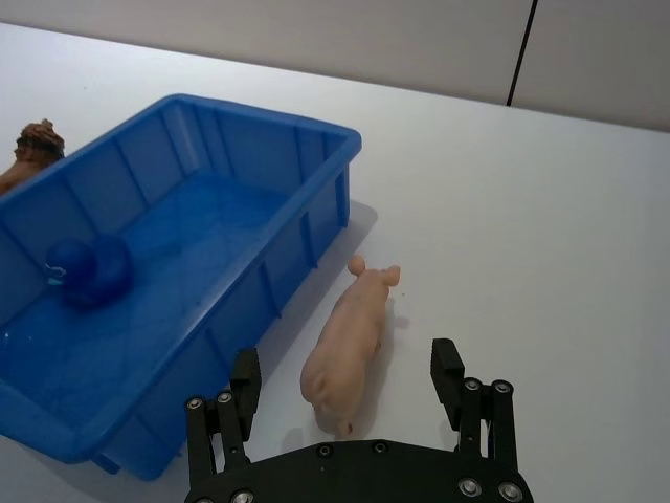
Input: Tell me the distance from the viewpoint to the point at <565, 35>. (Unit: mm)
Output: about 384 millimeters
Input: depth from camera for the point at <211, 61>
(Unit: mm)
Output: about 567 millimeters
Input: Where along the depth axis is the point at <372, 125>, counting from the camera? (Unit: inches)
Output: about 16.9 inches
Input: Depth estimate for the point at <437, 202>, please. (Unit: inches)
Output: about 13.3 inches
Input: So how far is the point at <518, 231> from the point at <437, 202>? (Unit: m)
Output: about 0.066 meters
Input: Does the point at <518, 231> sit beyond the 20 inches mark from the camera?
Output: no
